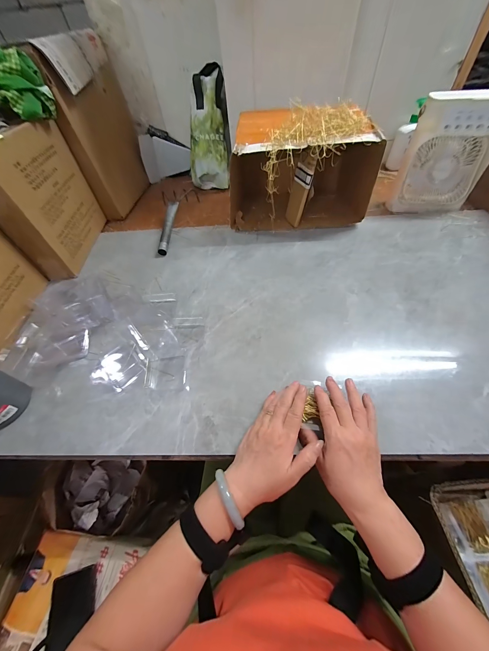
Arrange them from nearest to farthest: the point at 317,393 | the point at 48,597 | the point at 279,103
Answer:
the point at 317,393 < the point at 48,597 < the point at 279,103

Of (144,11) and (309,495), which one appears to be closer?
(309,495)

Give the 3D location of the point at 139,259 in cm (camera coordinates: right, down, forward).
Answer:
(-27.8, -17.4, 64.4)

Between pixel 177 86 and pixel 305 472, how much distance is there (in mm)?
1139

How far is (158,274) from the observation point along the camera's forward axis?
0.608 meters

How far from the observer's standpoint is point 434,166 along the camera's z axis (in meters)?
0.670

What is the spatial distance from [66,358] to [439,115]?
96.0cm

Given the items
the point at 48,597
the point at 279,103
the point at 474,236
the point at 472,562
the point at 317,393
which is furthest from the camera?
the point at 279,103

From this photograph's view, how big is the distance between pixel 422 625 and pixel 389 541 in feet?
0.238

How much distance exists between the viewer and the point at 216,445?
0.360 metres

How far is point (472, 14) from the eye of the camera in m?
0.692

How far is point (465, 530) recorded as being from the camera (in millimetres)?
429

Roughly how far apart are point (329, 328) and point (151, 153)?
90.8 cm

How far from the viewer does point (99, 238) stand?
72.4cm

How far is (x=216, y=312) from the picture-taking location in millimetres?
514

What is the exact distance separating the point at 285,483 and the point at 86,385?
37.0 cm

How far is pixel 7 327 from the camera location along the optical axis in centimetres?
50.3

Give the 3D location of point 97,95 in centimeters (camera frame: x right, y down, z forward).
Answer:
(-40.2, -62.9, 66.0)

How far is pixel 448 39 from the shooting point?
2.393ft

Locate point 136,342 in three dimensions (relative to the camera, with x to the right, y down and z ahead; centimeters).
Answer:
(-20.8, 3.3, 47.0)

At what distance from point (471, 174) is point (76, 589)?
1332 millimetres

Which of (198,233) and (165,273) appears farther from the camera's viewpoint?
(198,233)

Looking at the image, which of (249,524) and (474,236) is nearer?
(249,524)
